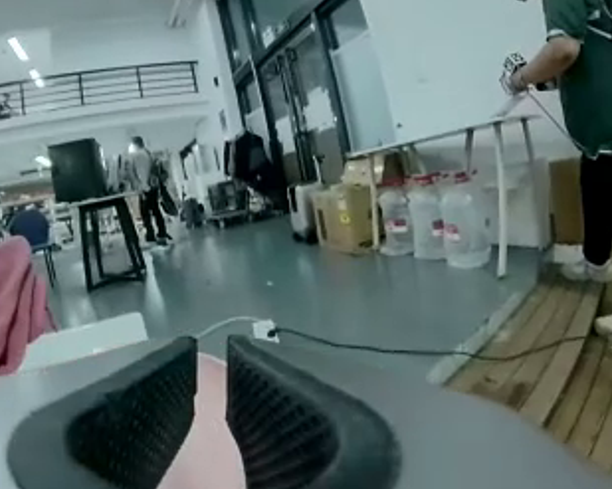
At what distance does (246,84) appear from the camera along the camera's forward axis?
4.784 meters

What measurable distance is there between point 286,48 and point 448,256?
11.168 feet

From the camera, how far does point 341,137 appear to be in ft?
11.102

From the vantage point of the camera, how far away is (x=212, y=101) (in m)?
5.201

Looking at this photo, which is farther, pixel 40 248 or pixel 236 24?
pixel 236 24

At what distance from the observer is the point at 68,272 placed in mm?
2710

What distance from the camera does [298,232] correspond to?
111.44 inches

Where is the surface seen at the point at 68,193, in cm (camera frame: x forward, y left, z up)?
(169.7, 168.0, 32.8)

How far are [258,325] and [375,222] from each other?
1.290 m

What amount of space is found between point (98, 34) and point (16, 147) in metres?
2.836

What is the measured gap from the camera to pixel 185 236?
13.445 feet

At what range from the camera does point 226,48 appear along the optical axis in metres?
4.832

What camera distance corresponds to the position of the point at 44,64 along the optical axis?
358.9 centimetres

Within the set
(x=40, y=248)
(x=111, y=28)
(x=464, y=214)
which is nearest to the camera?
(x=464, y=214)

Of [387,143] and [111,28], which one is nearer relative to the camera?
[387,143]

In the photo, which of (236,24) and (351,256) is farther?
(236,24)

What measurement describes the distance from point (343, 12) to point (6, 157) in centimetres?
614.3

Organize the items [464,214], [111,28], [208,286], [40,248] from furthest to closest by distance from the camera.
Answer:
1. [111,28]
2. [40,248]
3. [208,286]
4. [464,214]

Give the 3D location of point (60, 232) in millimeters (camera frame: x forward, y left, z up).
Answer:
(4286, 4364, 71)

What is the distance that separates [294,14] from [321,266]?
10.575 ft

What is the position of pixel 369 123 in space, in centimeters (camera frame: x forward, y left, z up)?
(309.7, -70.7, 123.2)

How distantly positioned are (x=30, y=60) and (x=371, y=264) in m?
6.606

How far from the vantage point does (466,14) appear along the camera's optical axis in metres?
1.736
